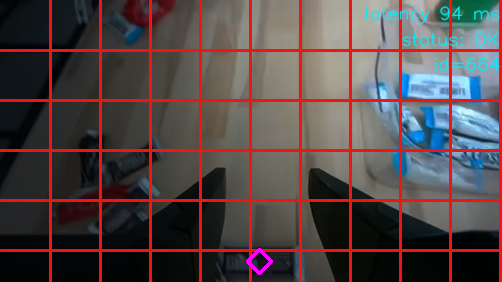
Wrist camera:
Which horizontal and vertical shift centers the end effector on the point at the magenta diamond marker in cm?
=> 0.2 centimeters left; 14.0 centimeters down
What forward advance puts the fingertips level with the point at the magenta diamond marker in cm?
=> about 9.3 centimeters
